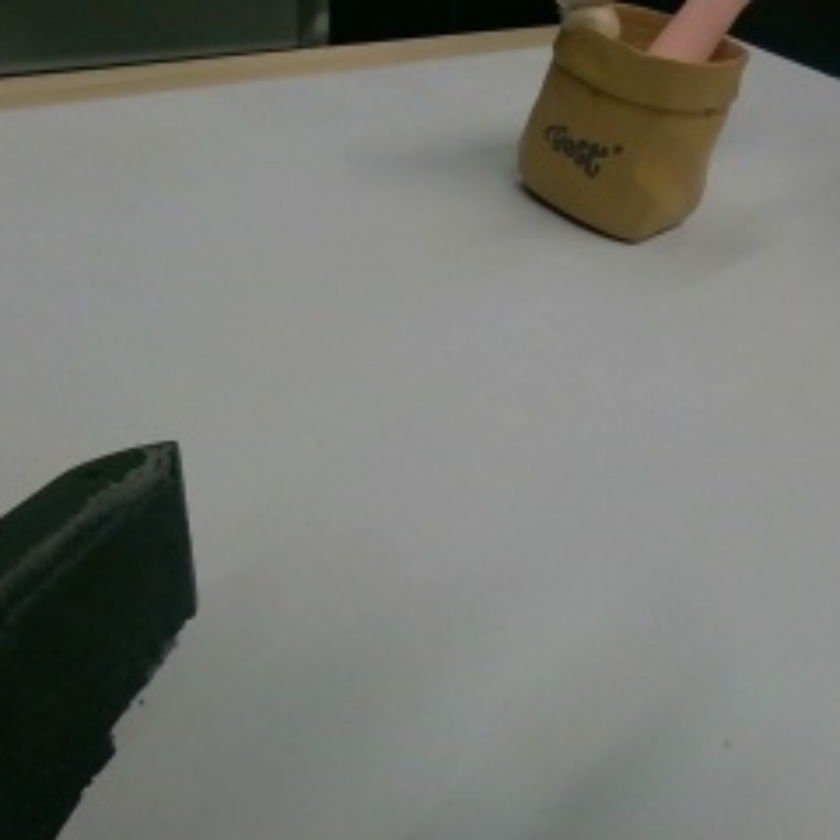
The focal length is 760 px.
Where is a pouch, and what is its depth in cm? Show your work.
Position in the image: (631, 113)
Edge pixels: (541, 91), (709, 150)
Size in pixels = √((709 - 541)² + (150 - 91)²) = 178 px
Actual size ≈ 7.5 cm
Distance from the camera = focal length · actual size / size in pixels = 760 · 7.5 / 178 = 32.0 cm
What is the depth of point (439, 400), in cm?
23.5
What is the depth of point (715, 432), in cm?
24.6
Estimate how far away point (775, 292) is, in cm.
32.7
